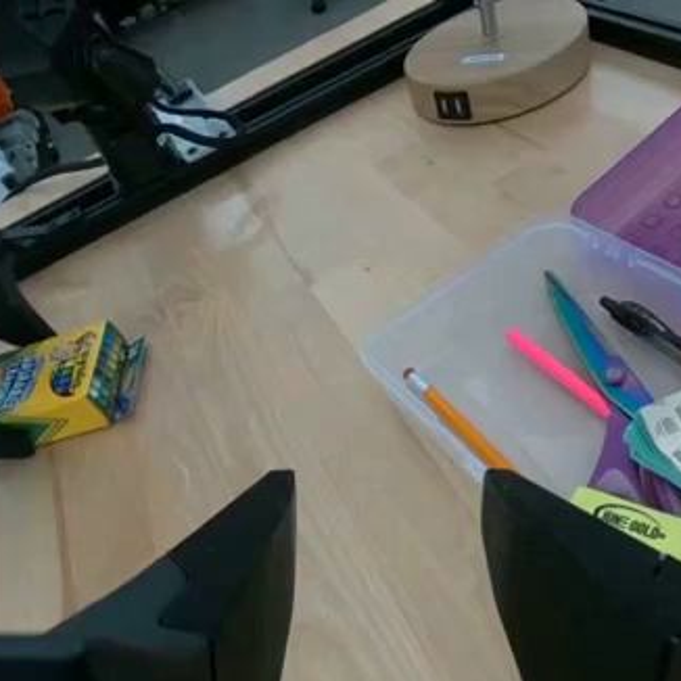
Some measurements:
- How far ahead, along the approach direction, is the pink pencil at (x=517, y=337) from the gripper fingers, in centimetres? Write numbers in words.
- twenty-three centimetres
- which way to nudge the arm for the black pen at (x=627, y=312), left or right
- right
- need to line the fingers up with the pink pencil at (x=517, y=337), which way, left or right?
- right
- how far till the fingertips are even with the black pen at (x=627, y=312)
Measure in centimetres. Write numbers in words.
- twenty-two centimetres
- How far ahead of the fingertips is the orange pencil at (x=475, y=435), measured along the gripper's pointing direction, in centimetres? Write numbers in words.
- nineteen centimetres
